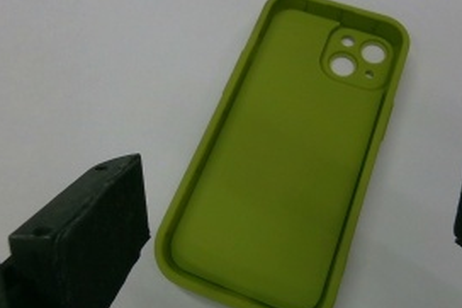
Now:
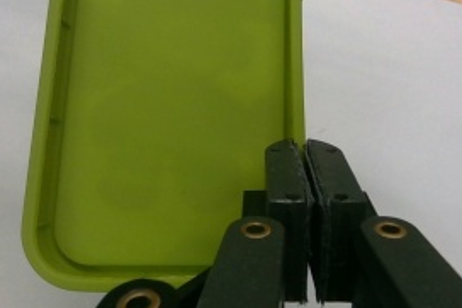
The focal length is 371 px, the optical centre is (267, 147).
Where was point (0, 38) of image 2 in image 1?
out of view
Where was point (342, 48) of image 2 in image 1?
out of view
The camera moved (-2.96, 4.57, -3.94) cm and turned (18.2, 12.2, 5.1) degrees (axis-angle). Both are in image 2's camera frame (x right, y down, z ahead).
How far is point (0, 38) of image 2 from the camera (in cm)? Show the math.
Match in image 1: out of view, so can't triangulate
Depth ≈ 24.6 cm
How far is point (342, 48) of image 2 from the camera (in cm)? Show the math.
Match in image 1: out of view, so can't triangulate
Depth ≈ 28.3 cm
